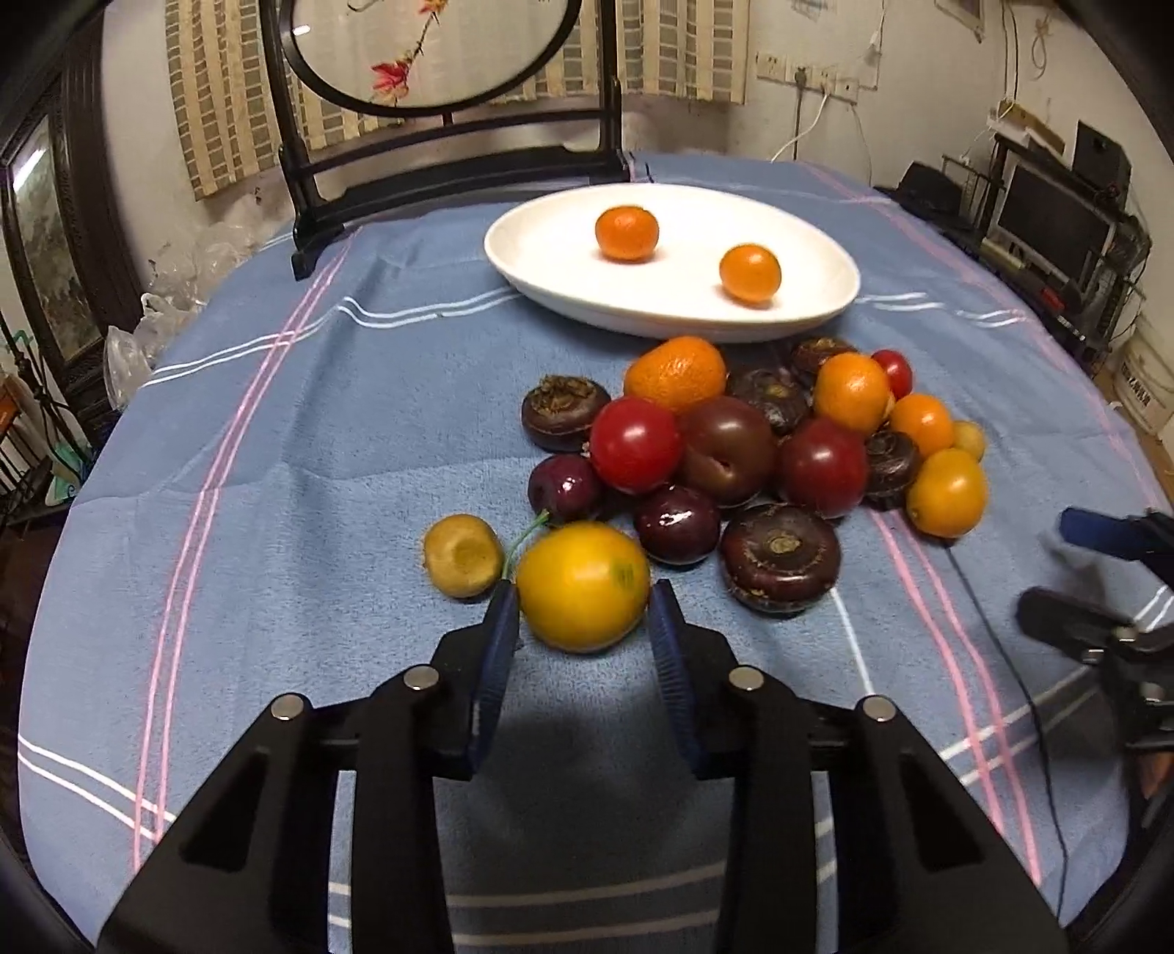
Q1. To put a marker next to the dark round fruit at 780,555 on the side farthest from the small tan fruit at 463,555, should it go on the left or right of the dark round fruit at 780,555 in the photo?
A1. right

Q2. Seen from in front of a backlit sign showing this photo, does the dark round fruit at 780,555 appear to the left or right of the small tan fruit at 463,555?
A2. right

